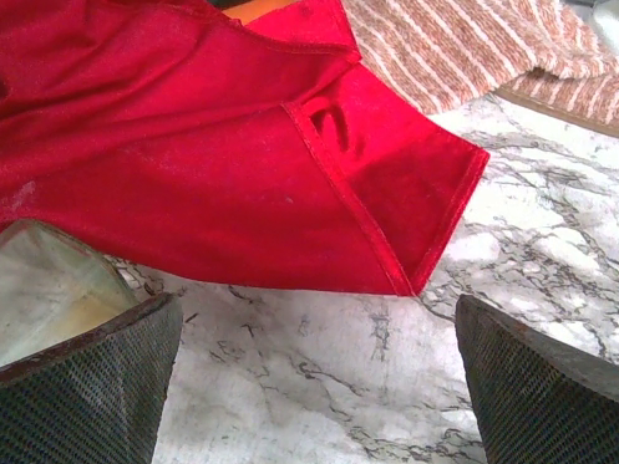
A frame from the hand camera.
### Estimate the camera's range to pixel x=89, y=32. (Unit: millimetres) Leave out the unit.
322

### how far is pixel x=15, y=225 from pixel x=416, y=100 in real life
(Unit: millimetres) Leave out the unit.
236

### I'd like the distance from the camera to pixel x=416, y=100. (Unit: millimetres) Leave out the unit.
315

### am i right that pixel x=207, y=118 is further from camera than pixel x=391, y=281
yep

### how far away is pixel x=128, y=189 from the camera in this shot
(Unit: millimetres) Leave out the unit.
213

